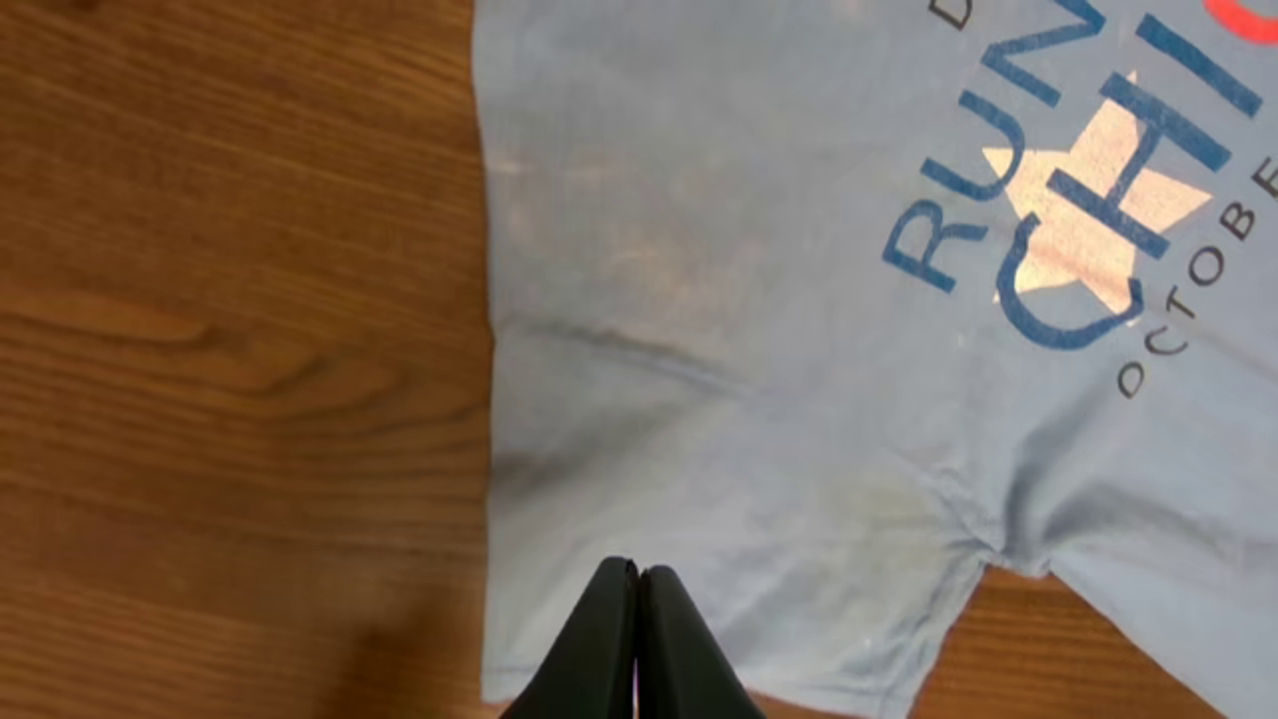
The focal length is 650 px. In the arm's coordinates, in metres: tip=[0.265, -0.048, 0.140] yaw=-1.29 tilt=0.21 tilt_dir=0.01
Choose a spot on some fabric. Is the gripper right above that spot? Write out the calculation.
Fabric: at (885, 226)
Spot straight below the gripper: (616, 352)
Error right in the image ≈ 0.096 m
Error up in the image ≈ 0.046 m
Image right, in the arm's axes = (cos(yaw), sin(yaw)) = (cos(-1.29), sin(-1.29)) = (0.277, -0.961)
Image up, in the arm's axes = (-sin(yaw), cos(yaw)) = (0.961, 0.277)
Move = error right · image right + error up · image up = 0.096 · (0.277, -0.961) + 0.046 · (0.961, 0.277) = (0.071, -0.080) m
Target = tip + move = (0.265, -0.048) + (0.071, -0.080) = (0.336, -0.128) m
Distance to move = √(0.071² + (-0.080)²) = 0.107 m
Lined up (within 0.02 m)? 0.107 ≥ 0.02, so no
